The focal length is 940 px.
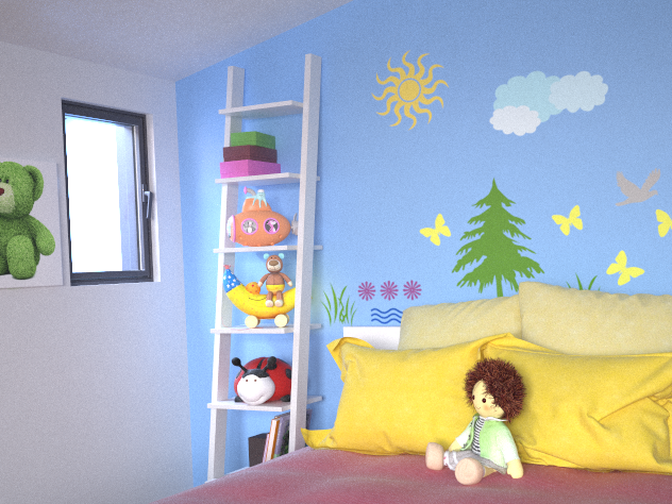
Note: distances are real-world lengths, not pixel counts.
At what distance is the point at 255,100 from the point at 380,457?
5.60 feet

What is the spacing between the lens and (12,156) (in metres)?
3.30

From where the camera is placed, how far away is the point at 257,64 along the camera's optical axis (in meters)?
3.86

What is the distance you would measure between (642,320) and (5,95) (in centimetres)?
223

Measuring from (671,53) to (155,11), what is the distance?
1743 millimetres

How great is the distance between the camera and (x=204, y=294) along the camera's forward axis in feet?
13.2

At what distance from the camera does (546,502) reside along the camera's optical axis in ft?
7.19

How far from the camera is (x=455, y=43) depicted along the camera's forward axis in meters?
3.43

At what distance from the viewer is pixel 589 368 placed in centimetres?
255

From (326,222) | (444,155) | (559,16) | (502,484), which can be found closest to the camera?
(502,484)

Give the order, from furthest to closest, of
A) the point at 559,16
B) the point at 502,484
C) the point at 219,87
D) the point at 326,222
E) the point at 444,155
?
1. the point at 219,87
2. the point at 326,222
3. the point at 444,155
4. the point at 559,16
5. the point at 502,484

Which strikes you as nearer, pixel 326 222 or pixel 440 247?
pixel 440 247

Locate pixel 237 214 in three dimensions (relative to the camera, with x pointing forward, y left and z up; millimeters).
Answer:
(3623, 374, 142)

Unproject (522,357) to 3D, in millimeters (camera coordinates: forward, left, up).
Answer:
(2686, -539, -305)

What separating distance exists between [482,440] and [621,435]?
0.37 m

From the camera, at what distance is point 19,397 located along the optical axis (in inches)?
129

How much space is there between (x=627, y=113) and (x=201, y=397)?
209cm

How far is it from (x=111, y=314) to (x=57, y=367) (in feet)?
1.08

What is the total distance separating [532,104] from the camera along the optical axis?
10.8ft

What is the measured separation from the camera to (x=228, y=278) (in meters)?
3.58

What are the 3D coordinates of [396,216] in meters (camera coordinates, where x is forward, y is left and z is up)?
(3.55, -0.23, 0.13)

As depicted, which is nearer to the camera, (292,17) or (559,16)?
(559,16)

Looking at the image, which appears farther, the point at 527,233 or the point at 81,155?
the point at 81,155
